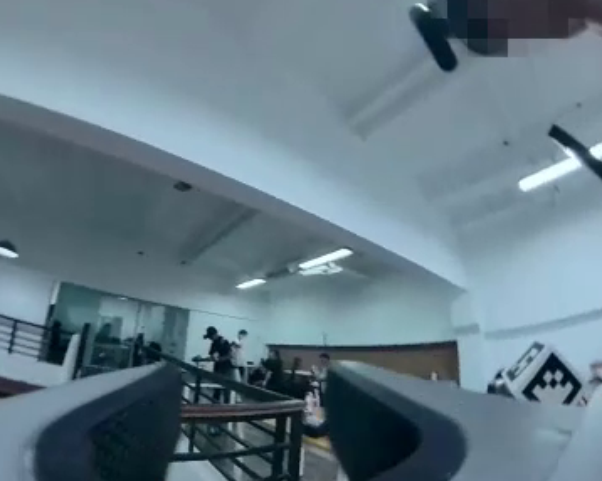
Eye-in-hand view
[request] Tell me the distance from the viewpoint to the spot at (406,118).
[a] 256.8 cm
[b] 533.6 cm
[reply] [a]
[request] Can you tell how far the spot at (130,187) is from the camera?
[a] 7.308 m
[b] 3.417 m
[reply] [b]
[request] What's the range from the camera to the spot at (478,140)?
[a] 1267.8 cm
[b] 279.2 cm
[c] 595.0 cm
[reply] [b]
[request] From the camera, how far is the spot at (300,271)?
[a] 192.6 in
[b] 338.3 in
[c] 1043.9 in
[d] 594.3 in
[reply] [a]
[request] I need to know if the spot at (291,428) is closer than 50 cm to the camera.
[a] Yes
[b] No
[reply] [b]
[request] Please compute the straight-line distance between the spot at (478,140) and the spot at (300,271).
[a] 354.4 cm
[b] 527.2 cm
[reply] [a]
